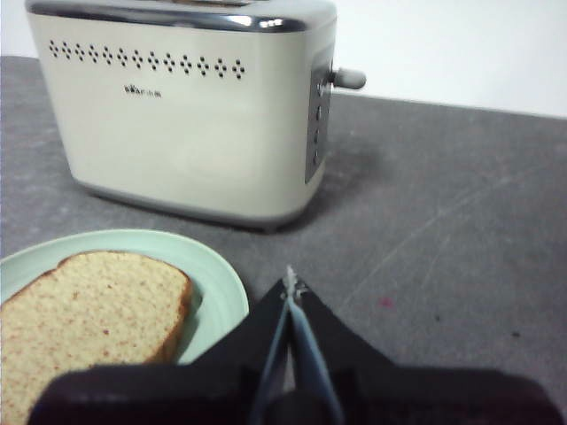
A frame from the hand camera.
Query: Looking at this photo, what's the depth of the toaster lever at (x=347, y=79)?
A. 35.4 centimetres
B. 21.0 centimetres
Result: A
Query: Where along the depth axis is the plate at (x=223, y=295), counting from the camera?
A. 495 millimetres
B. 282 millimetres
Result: B
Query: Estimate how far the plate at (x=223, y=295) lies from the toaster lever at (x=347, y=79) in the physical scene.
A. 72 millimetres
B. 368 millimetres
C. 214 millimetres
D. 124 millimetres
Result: C
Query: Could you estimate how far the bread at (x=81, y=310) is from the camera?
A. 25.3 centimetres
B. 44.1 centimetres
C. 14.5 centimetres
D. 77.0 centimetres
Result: A
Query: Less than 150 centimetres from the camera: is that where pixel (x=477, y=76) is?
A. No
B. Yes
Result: B
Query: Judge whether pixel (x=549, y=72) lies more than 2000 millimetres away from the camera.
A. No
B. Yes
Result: A
